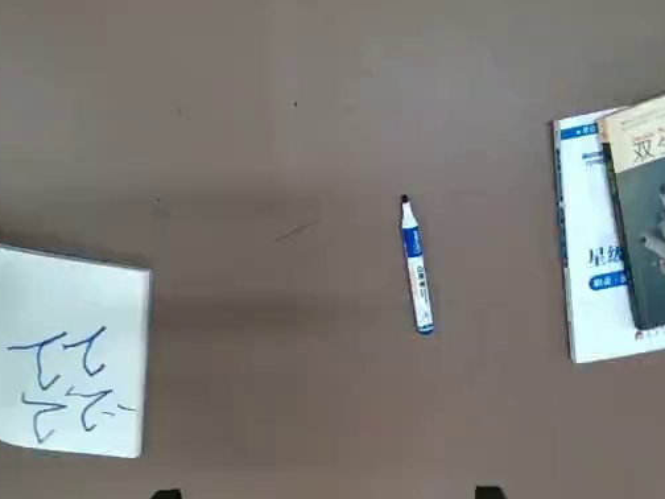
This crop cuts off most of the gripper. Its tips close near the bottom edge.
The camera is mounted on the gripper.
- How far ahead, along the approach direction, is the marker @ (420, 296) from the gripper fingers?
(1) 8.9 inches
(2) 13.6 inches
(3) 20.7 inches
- 2
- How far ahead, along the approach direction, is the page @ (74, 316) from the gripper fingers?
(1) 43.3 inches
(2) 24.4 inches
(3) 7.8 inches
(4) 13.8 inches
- 4
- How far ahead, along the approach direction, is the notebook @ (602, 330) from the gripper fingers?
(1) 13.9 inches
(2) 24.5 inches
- 1
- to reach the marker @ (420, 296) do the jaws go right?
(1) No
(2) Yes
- 2
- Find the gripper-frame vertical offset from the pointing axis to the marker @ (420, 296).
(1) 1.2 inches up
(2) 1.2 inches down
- 1
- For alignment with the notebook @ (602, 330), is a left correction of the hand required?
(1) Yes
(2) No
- 2
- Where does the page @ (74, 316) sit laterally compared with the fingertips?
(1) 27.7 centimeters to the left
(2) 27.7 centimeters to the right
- 1
